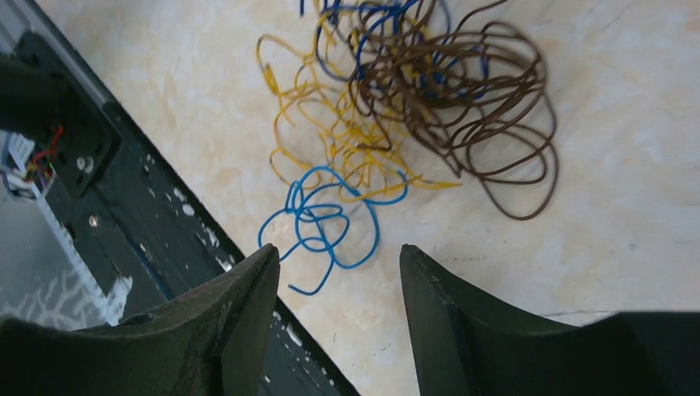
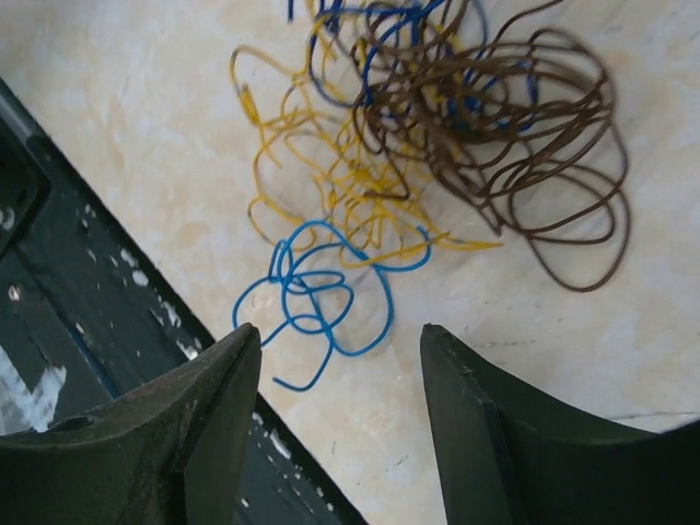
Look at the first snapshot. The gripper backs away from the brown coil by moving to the left.
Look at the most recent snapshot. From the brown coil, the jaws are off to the left as seen in the photo.
